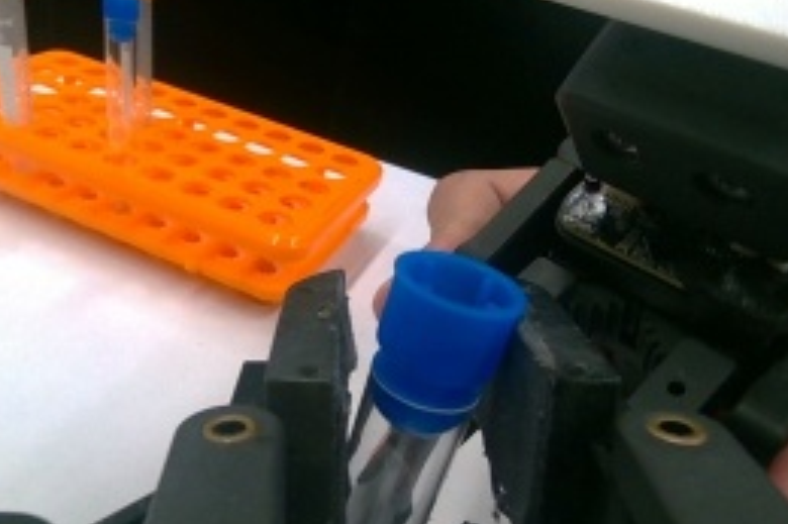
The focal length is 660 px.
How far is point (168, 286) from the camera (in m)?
0.34
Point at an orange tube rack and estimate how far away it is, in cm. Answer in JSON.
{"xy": [228, 192], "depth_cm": 32.9}
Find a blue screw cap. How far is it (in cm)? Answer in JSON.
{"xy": [425, 386], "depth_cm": 8.7}
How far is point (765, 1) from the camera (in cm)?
8.5
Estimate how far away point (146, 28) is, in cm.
33.1
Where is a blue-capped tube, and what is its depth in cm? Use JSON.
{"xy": [425, 325], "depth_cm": 8.2}
